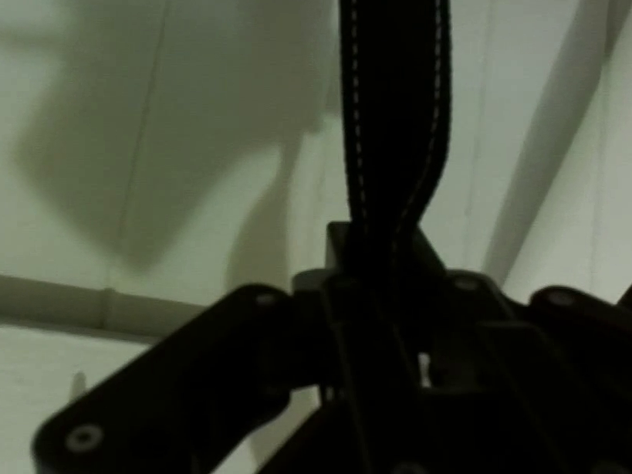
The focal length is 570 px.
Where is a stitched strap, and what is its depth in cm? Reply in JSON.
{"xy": [396, 63], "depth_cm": 13.5}
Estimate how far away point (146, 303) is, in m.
0.237
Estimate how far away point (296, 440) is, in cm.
8.6
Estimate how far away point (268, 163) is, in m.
0.259
